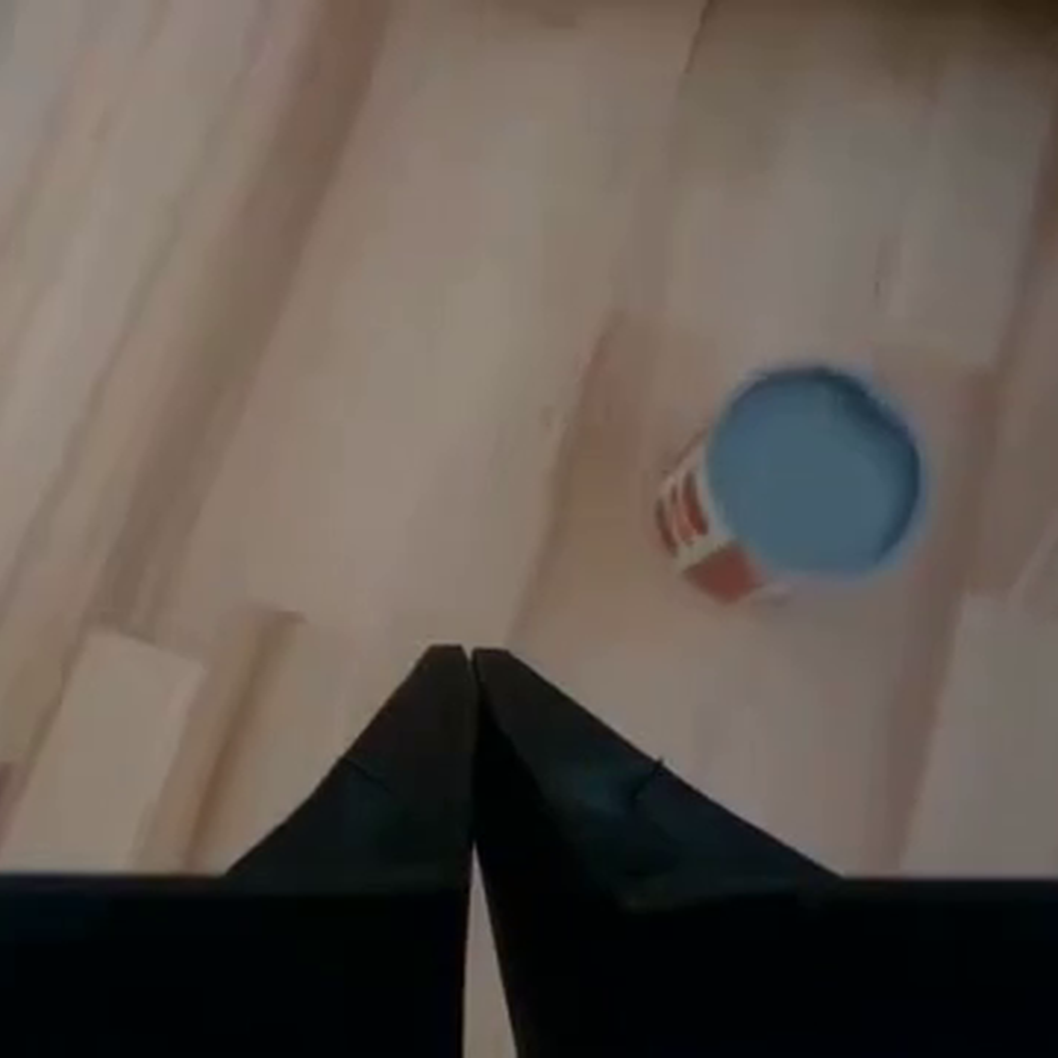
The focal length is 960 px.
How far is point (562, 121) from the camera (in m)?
0.357
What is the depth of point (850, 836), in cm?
30.3
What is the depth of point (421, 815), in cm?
6.7
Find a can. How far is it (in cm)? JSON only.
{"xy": [803, 486], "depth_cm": 27.1}
